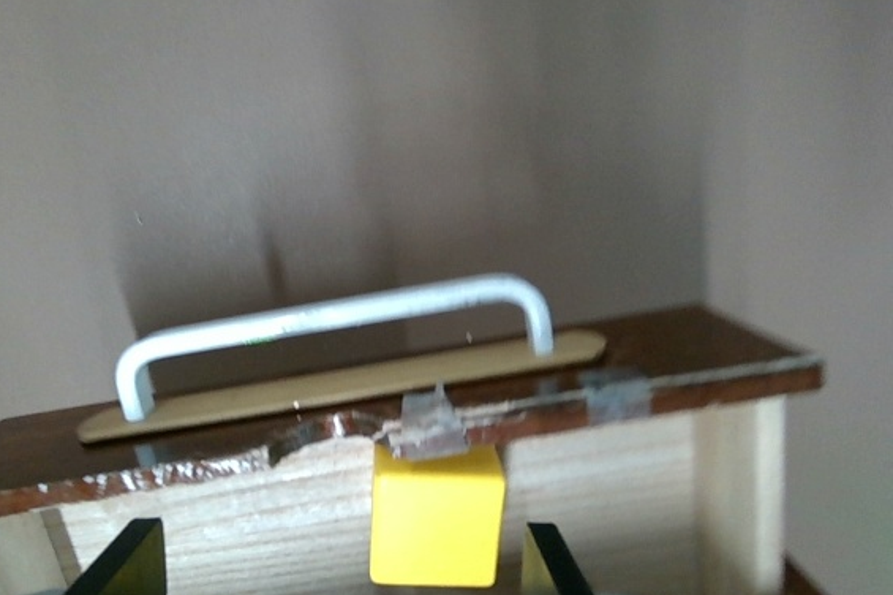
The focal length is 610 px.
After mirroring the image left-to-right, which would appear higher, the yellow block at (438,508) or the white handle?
the white handle
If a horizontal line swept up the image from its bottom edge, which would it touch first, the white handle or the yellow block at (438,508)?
the yellow block
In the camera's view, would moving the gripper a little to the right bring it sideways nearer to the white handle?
yes
